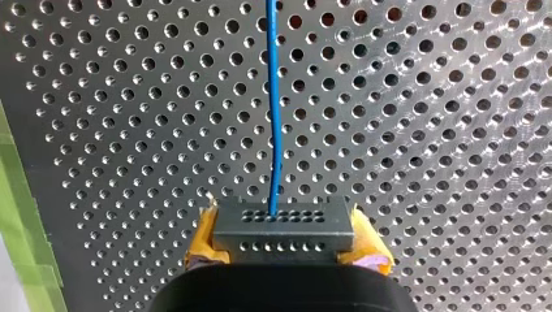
distant one of the spot at pixel (169, 195), the spot at pixel (428, 22): spot at pixel (169, 195)
distance from the spot at pixel (488, 105) to the spot at pixel (159, 24) (millimetres): 222
the spot at pixel (409, 248) z-depth (millimetres): 320
